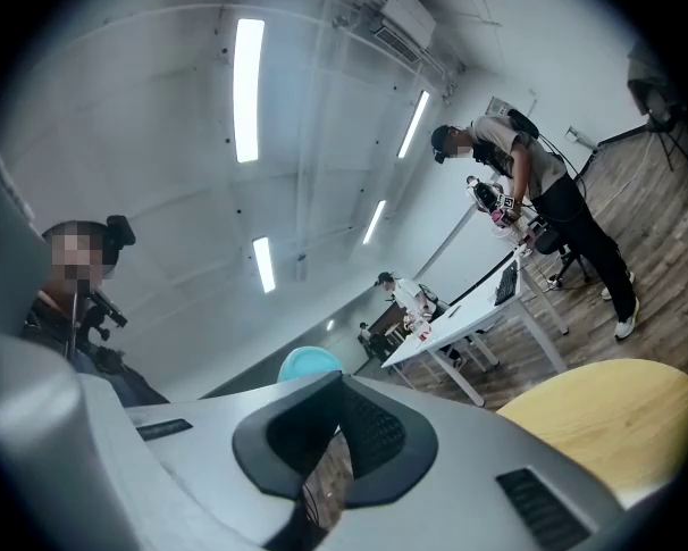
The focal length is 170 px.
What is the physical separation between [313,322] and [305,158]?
3642mm

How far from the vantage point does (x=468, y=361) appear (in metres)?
1.899

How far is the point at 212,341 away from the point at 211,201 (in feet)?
10.081

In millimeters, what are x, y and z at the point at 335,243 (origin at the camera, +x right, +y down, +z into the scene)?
(-243, -912, 4878)

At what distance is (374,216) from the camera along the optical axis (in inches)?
152.52

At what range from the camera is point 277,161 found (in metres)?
2.342

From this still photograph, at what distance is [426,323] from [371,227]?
10.581ft

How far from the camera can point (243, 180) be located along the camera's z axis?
7.308 ft

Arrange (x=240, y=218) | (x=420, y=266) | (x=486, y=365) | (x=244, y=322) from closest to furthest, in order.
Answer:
(x=486, y=365), (x=240, y=218), (x=244, y=322), (x=420, y=266)

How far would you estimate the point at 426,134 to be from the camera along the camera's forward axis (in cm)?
327.7

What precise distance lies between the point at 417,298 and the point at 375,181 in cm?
292.4

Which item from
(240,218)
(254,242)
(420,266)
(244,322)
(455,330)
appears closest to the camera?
(455,330)

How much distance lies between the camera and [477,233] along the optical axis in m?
3.639

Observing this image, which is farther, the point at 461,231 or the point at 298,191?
the point at 461,231

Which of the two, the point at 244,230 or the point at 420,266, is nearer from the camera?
the point at 244,230

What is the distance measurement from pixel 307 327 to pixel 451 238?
4.512 meters

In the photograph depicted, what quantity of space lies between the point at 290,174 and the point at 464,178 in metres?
3.830

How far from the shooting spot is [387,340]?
4439mm

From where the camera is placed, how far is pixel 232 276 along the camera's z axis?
3.389 meters

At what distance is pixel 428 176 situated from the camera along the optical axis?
390.0 centimetres

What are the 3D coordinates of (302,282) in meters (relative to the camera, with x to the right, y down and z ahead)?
(-1.220, 0.198, 4.973)

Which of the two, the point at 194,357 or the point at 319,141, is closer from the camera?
the point at 319,141

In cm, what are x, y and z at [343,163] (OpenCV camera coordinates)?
(-0.3, -218.6, 302.1)
